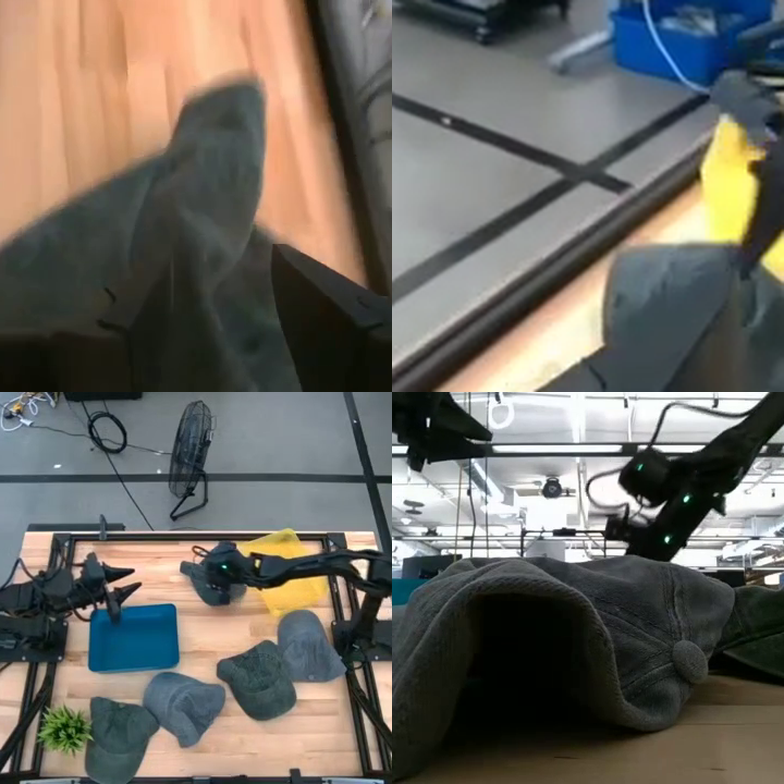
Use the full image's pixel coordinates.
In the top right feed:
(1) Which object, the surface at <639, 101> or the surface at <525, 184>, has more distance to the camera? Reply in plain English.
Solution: the surface at <639, 101>
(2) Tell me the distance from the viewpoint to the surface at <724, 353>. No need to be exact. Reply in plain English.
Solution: Approximately 9 centimetres.
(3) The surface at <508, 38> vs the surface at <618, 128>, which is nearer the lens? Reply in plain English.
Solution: The surface at <618, 128> is closest.
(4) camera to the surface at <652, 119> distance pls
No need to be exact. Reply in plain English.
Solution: Roughly 275 centimetres.
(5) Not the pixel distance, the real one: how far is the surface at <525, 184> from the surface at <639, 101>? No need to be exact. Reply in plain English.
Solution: Straight line: 65 centimetres.
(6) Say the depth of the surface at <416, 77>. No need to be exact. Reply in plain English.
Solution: Depth: 314 centimetres.
